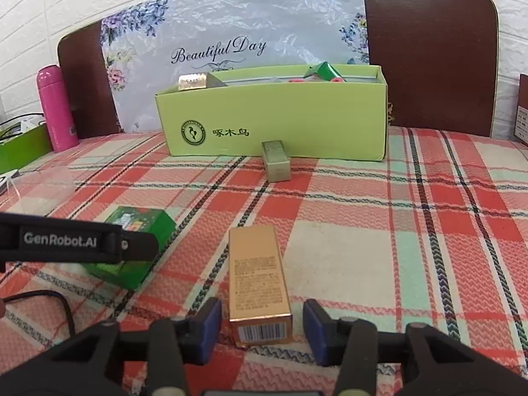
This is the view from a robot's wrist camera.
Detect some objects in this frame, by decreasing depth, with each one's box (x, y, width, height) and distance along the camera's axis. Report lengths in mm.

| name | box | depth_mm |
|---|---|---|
| pink bottle | [37, 65, 42, 88] | 560 |
| green box | [155, 65, 232, 95] | 311 |
| green box | [83, 206, 92, 85] | 191 |

